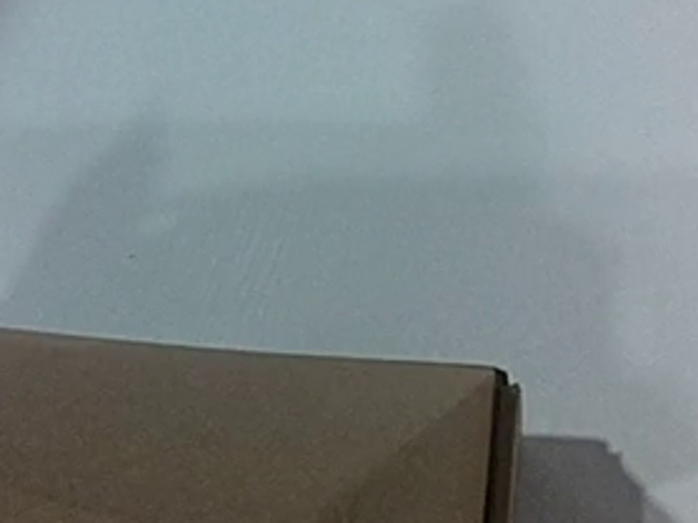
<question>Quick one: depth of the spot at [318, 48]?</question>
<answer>about 0.395 meters</answer>
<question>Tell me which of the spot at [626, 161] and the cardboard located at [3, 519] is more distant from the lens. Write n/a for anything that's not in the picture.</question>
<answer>the spot at [626, 161]</answer>
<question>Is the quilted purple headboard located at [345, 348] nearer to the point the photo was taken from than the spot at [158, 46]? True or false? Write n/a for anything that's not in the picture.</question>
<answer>n/a</answer>
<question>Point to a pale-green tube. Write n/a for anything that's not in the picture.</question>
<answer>n/a</answer>
